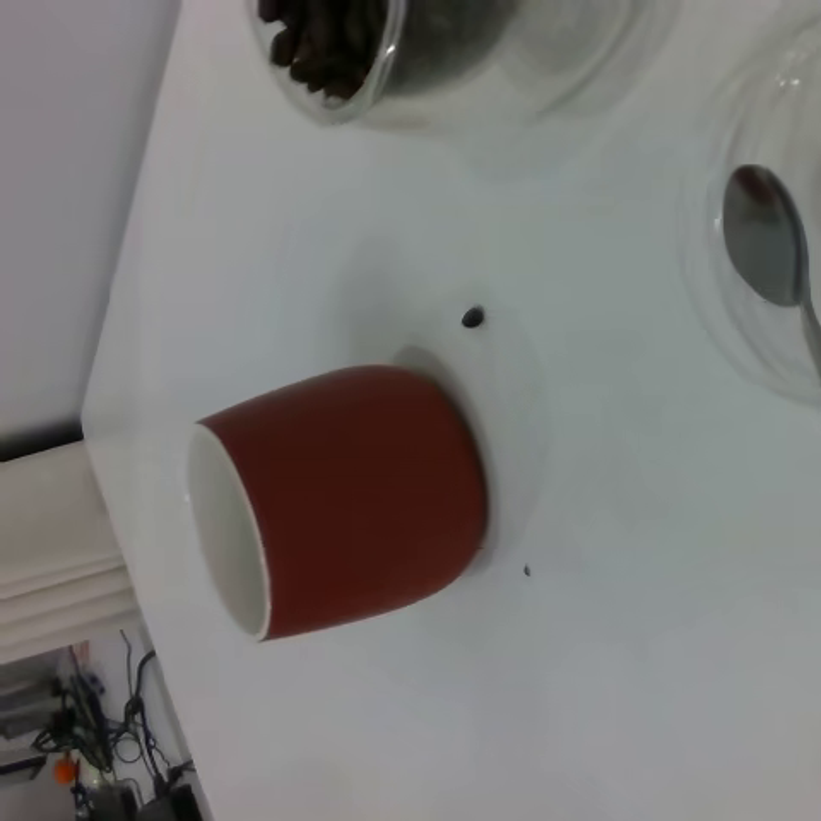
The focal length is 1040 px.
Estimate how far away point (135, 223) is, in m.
0.667
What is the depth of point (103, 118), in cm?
58.8
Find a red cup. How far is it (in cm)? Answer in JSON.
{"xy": [339, 488], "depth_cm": 34.9}
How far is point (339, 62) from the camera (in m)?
0.248
